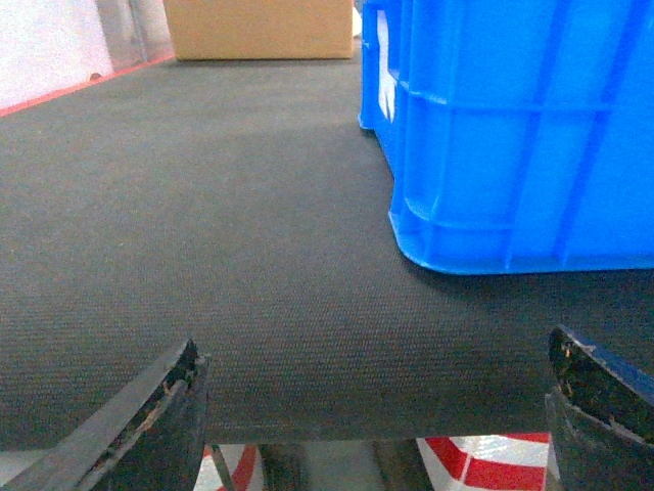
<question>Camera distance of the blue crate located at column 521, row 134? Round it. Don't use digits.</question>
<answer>Eighteen centimetres.</answer>
